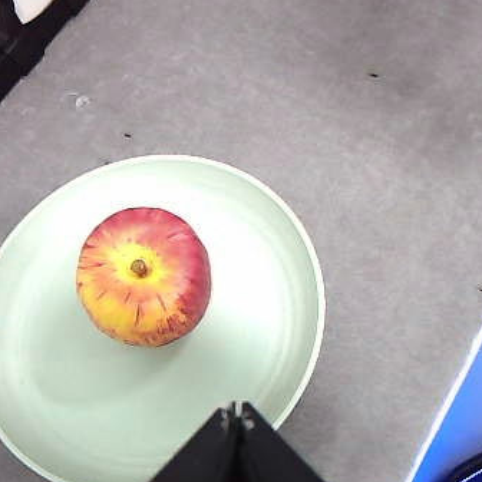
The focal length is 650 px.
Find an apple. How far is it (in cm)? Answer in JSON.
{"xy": [144, 284], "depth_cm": 33.2}
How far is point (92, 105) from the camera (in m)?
0.448
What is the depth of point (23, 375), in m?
0.372
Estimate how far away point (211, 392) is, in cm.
35.4
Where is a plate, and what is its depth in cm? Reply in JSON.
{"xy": [89, 408], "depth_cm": 36.4}
